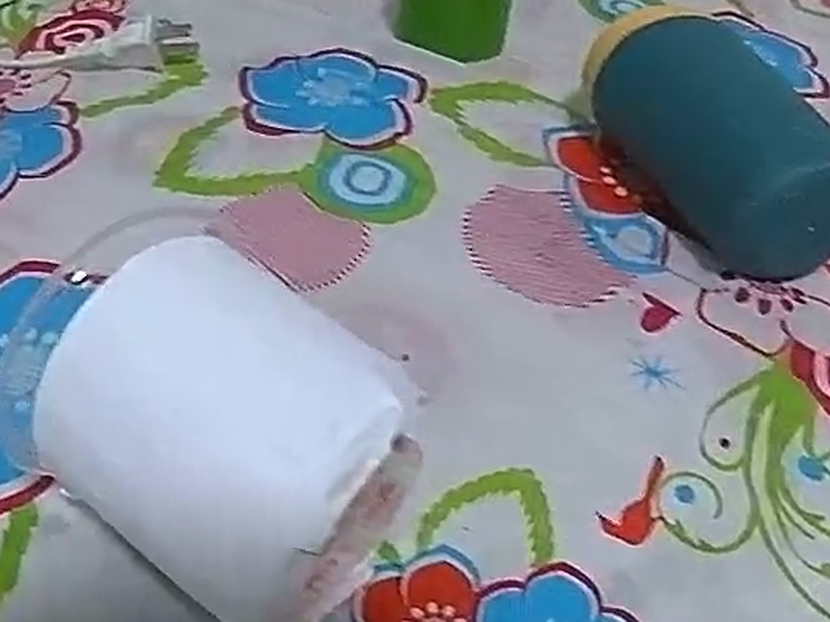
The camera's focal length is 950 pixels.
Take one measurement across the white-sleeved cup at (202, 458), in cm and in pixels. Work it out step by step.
True size ≈ 6.1 cm
Opposite edges: (135, 548), (316, 307)
Size in the image = √((316 − 135)² + (548 − 307)²) = 301 px
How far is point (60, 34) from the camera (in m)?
0.39
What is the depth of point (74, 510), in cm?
22.6
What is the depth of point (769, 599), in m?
0.23
